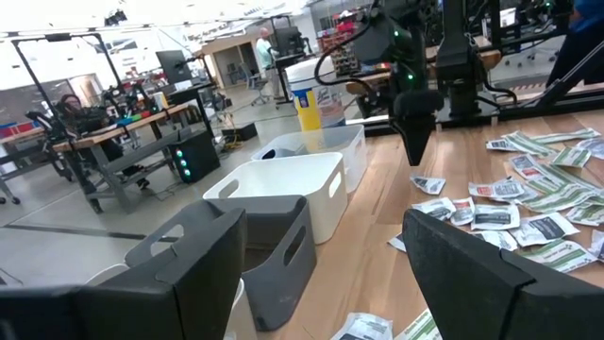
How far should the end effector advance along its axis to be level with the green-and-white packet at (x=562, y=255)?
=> 151 millimeters.
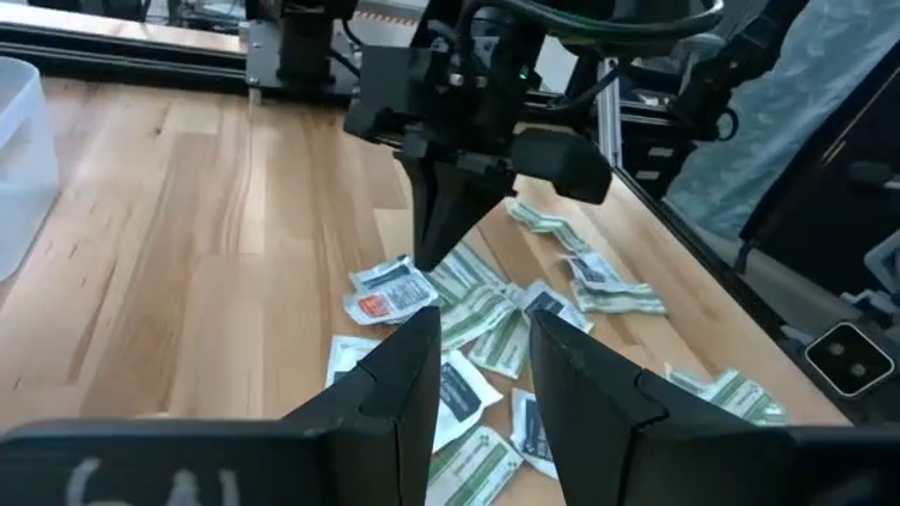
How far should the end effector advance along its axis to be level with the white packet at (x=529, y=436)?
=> 114 millimeters.
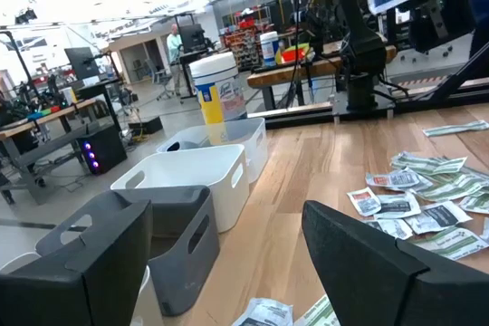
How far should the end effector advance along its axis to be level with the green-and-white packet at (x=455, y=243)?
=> 152 millimeters.
